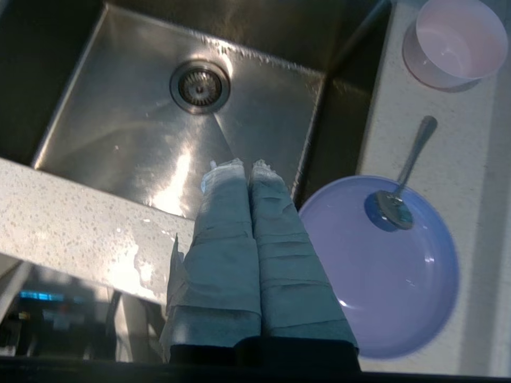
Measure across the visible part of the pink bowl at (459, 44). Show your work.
Actual size ≈ 12.5 cm
Endpoints: (403, 44), (507, 44)
Apparent size = 507 − 403 = 104 px
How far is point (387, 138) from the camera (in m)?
0.430
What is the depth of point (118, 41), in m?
0.688
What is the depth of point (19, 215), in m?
0.379
